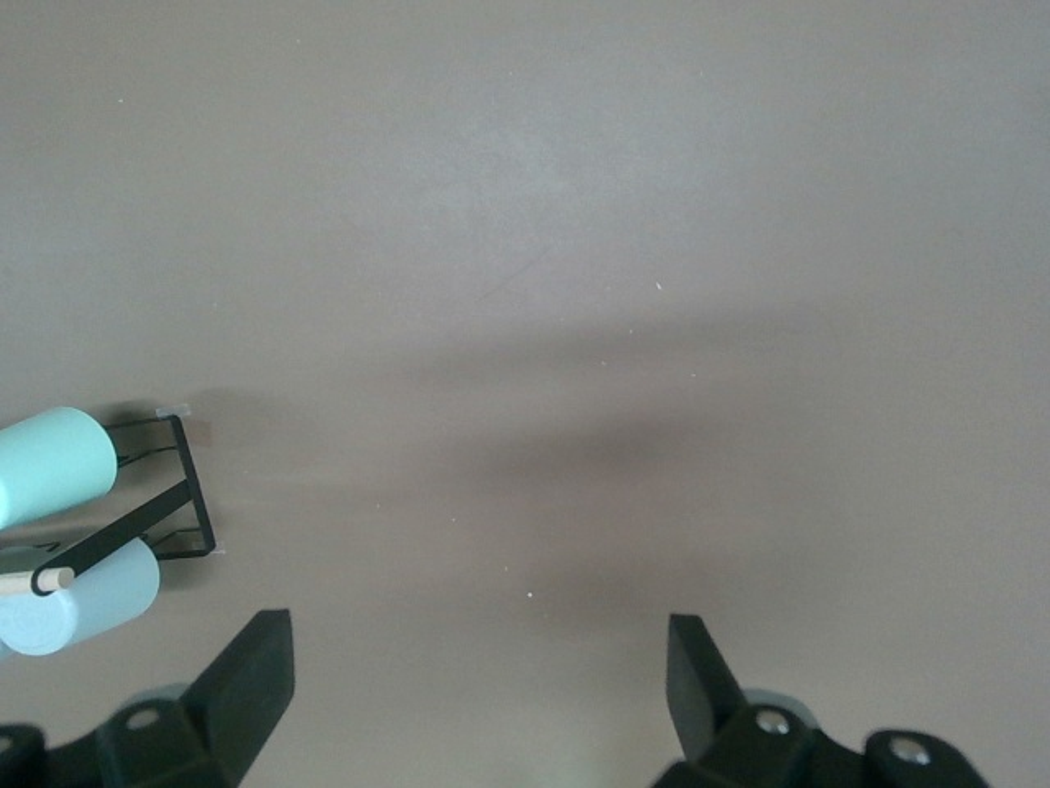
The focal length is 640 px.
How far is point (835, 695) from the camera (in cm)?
59.8
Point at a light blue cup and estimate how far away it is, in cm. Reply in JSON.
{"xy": [56, 455], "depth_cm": 43.8}
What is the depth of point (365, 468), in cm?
56.3
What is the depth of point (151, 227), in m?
0.521
